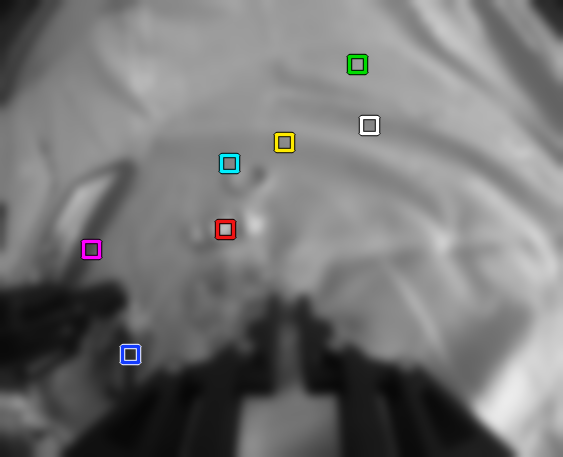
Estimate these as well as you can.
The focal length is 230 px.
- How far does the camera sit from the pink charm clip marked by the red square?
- About 16.3 cm
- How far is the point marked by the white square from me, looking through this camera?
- About 19.7 cm
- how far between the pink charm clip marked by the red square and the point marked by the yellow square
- About 10.6 cm
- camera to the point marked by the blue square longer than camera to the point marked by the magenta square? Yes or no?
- No
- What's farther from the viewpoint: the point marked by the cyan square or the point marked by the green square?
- The point marked by the green square
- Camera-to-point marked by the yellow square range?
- About 21.1 cm
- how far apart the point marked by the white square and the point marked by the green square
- About 19.2 cm
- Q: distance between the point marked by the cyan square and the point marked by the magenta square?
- About 19.9 cm
